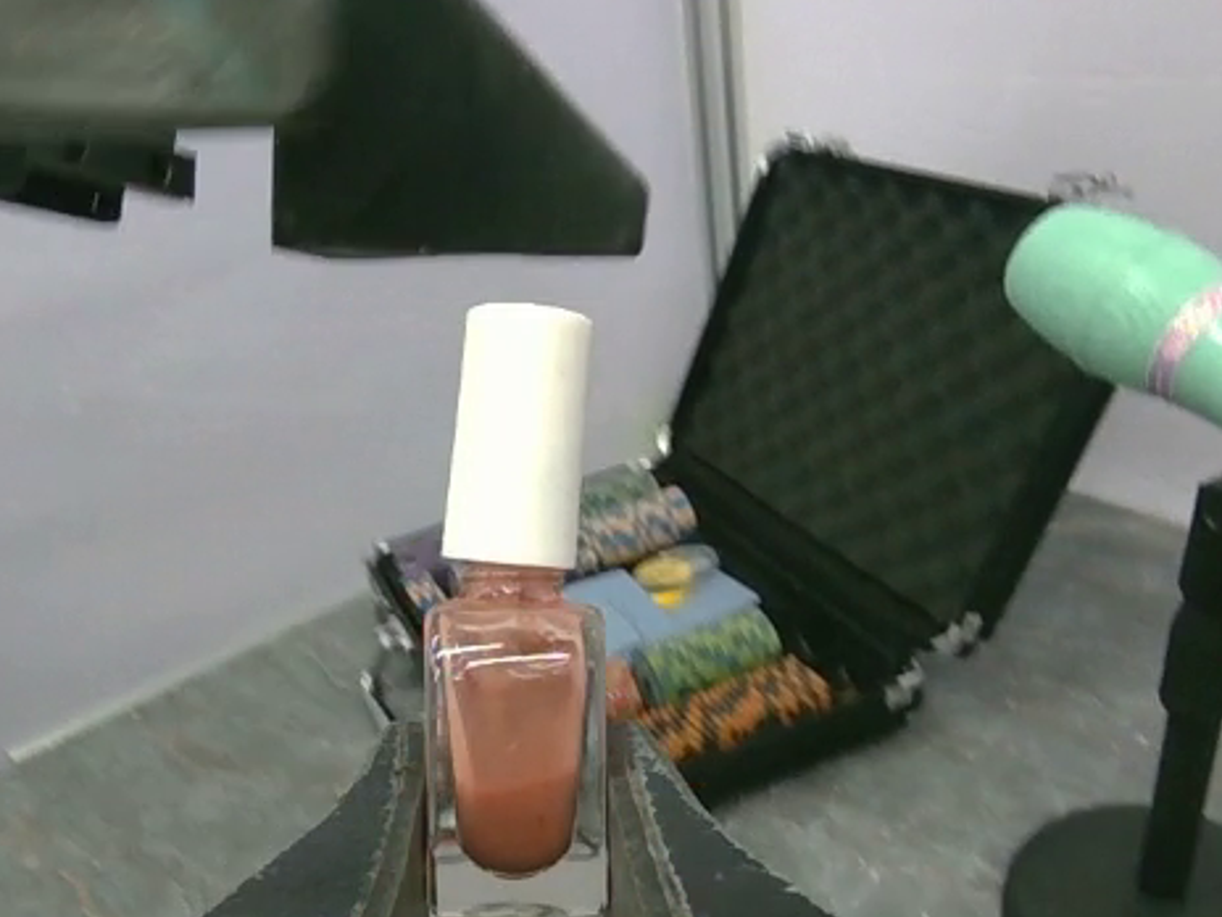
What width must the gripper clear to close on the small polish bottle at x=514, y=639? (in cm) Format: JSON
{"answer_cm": 1.8}
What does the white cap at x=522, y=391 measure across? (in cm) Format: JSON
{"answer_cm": 1.4}
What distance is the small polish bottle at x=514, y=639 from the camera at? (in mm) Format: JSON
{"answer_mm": 122}
